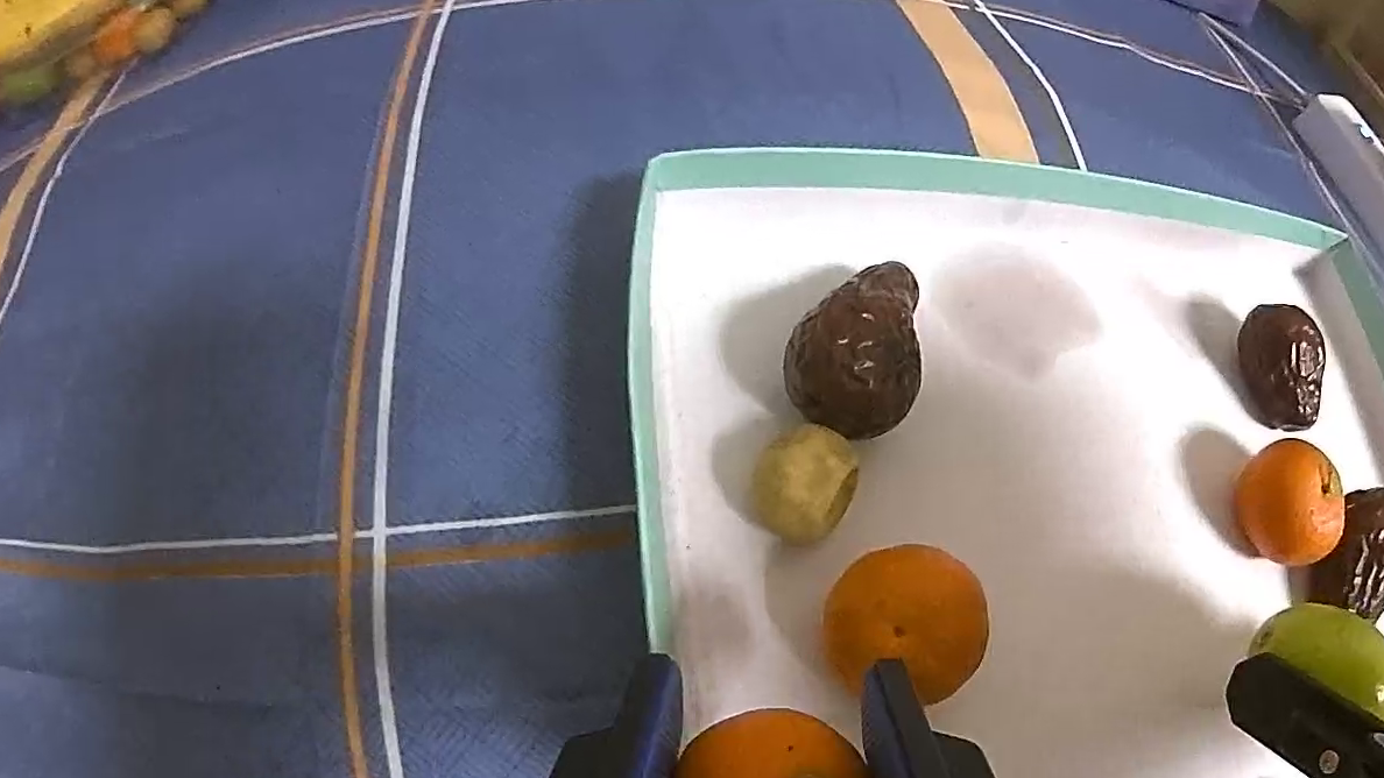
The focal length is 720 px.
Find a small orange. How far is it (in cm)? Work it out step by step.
Location: (910, 605)
Edges: (823, 609), (988, 634)
Span in the image = sqrt((988 - 823)^2 + (634 - 609)^2) = 167 px
True span: about 3.5 cm
Distance from the camera = focal length * true span / span in the image = 720 * 3.5 / 167 = 15.1 cm
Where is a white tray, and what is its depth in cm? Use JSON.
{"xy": [1072, 447], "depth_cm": 19.3}
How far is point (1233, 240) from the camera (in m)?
0.226
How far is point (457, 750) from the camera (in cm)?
14.7
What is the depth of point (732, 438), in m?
0.180
